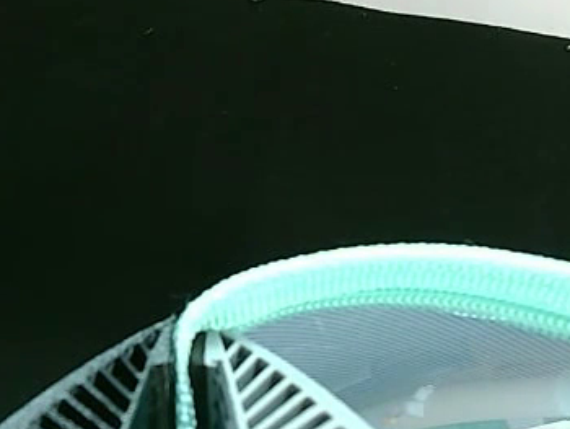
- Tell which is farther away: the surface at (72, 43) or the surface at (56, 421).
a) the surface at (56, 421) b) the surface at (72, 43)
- b)
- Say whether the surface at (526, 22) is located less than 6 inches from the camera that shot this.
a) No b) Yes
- a)
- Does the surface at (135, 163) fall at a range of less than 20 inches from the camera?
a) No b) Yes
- b)
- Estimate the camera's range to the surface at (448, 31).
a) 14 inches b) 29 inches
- a)
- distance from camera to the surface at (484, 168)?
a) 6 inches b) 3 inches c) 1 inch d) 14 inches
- d)
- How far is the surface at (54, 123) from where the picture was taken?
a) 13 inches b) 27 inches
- a)
